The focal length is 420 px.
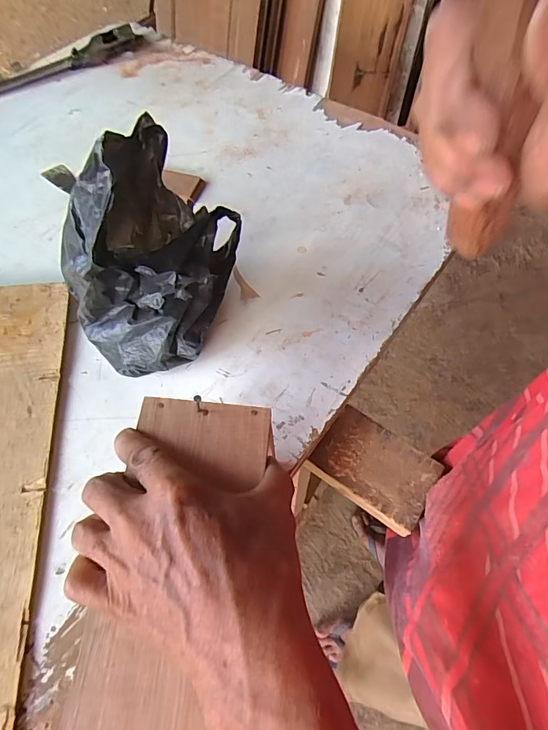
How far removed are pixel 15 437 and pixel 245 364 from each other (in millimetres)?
258

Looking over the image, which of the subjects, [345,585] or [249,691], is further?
[345,585]

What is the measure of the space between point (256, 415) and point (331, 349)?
237 mm

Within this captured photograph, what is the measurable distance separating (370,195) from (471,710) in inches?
23.87

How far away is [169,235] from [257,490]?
0.347 m

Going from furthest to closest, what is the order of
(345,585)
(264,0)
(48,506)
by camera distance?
(264,0) → (345,585) → (48,506)

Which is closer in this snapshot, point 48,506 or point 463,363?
point 48,506

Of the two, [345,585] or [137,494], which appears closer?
[137,494]

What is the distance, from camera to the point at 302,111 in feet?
2.474

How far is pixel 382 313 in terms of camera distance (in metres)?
0.537

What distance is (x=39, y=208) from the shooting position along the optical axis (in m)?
0.644

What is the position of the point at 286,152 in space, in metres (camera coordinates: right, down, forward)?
(0.020, -0.347, 0.696)

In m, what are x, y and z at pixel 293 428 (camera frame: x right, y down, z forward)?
(0.021, 0.069, 0.460)

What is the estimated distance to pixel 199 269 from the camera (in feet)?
1.458

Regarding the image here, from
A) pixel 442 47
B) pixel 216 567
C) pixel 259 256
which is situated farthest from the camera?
pixel 259 256

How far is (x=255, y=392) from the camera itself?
480 millimetres

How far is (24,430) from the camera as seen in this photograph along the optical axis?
45.2 centimetres

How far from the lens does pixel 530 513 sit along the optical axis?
0.791ft

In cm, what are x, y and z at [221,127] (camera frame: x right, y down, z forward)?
(-9.0, -41.1, 73.8)

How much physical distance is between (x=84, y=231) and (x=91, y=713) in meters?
0.376

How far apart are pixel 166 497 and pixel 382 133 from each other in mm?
726

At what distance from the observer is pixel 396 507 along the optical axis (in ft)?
1.483

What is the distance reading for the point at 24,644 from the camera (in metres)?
0.359
